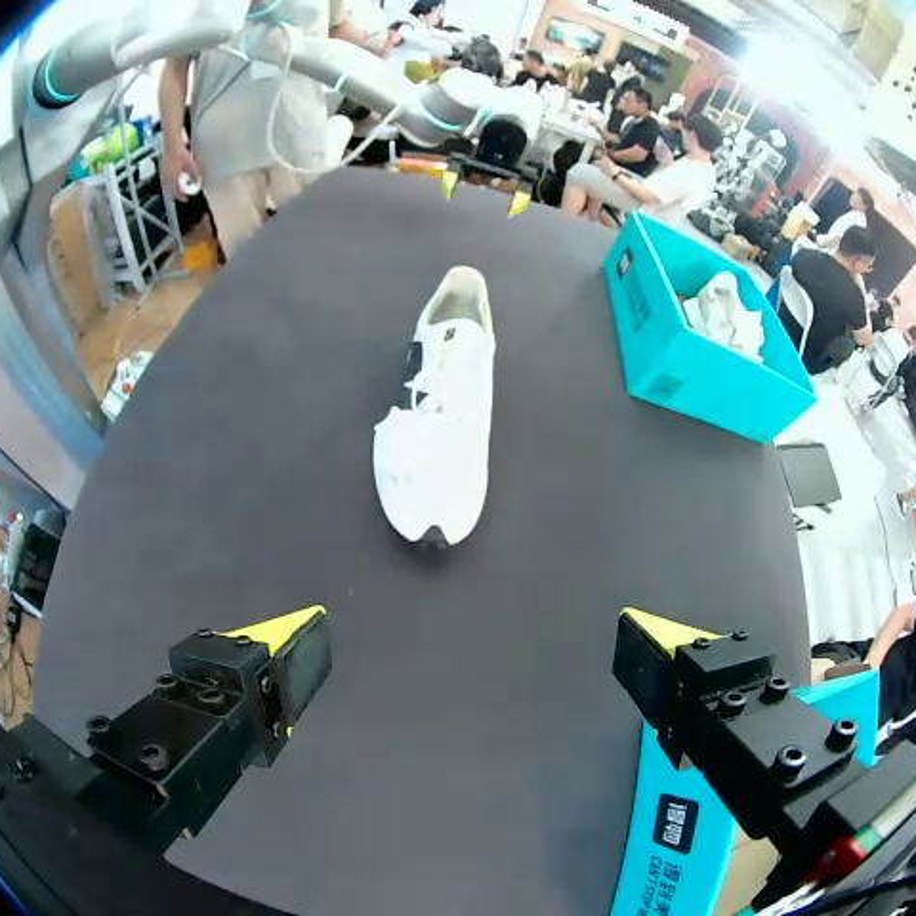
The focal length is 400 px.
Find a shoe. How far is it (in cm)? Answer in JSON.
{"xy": [432, 439], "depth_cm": 33.4}
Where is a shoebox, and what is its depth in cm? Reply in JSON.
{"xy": [678, 371], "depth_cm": 46.8}
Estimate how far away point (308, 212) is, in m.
0.603
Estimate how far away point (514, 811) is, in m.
0.259
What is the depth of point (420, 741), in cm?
28.0
